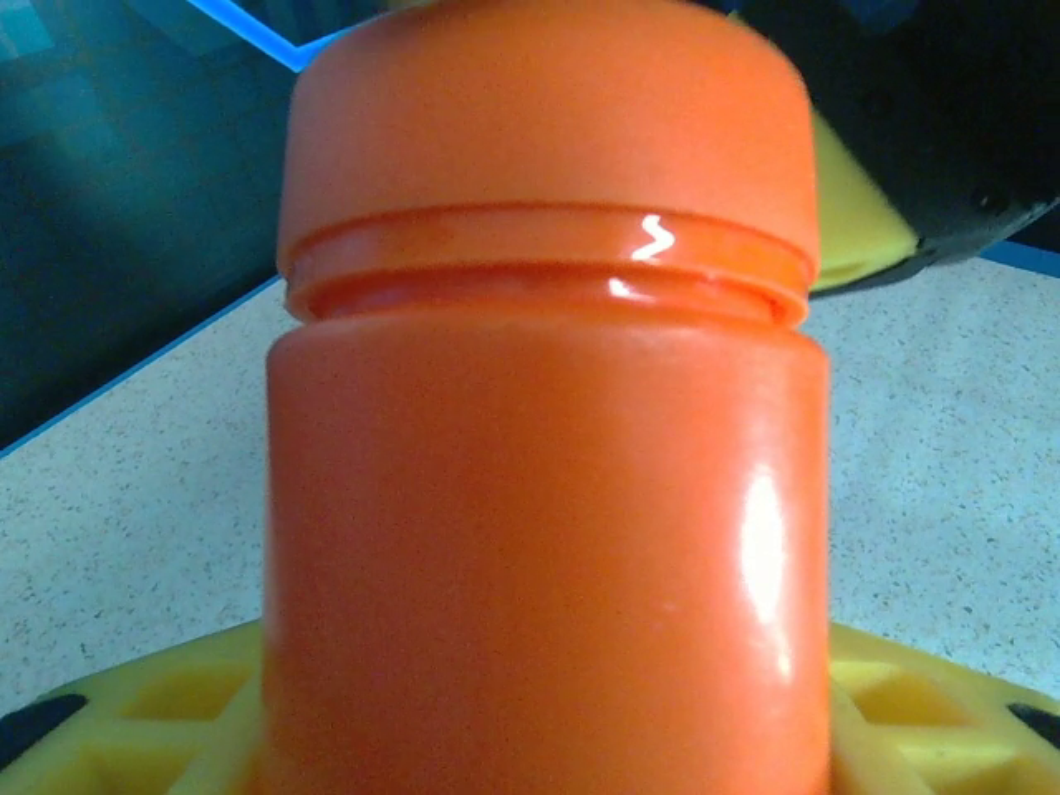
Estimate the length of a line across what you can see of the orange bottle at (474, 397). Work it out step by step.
Physical span ≈ 4.8 cm
Edge pixels: (270, 397), (825, 397)
Span in pixels = 825 - 270 = 555 px
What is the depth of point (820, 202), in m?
0.12
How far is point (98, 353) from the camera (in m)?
0.49
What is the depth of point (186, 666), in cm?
6.7
